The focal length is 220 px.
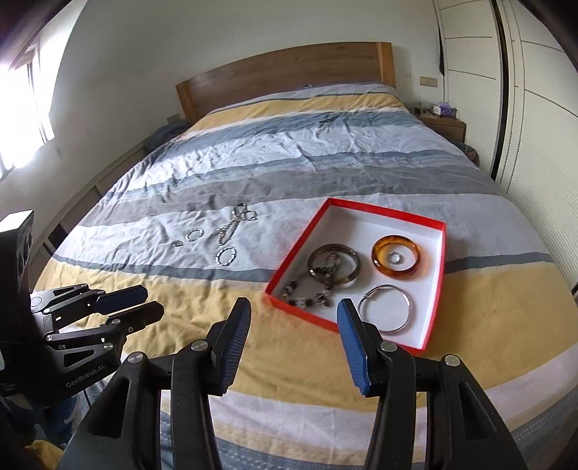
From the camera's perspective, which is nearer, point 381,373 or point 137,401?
point 137,401

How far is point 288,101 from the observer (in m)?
1.237

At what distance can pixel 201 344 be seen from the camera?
0.241 feet

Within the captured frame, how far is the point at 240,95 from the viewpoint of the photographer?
1518 mm

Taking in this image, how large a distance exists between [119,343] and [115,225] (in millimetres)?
718

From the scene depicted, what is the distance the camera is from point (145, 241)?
18.36 inches

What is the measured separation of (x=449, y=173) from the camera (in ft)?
1.470

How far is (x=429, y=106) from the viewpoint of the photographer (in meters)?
1.377

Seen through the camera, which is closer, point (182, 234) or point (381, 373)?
point (381, 373)

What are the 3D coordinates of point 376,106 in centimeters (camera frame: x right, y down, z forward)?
(49.3, -83.0, 107.2)

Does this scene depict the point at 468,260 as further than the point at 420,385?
Yes

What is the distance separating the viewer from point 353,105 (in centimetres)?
112.2

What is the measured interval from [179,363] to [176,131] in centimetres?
221.7

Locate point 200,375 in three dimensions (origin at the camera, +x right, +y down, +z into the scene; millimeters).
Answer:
(-31, 43, 61)

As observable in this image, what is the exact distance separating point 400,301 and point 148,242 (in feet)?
1.773

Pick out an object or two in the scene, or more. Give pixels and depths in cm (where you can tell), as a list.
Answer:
- amber bangle (397, 261)
- red box (299, 253): 33.0 cm

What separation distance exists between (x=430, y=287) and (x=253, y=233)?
1.030 feet

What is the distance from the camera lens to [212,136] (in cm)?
115.1
